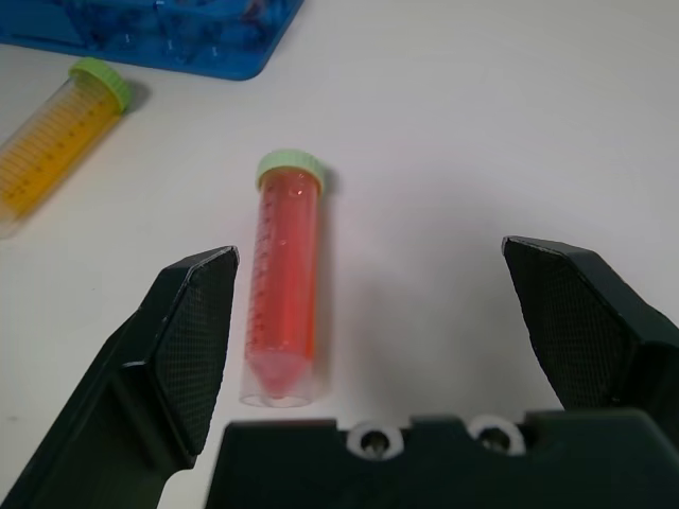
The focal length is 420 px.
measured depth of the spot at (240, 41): 27.3 centimetres
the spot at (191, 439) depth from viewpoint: 7.0 centimetres
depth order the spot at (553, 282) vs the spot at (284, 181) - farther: the spot at (284, 181)
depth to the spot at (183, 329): 7.0 centimetres
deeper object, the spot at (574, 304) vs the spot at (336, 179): the spot at (336, 179)
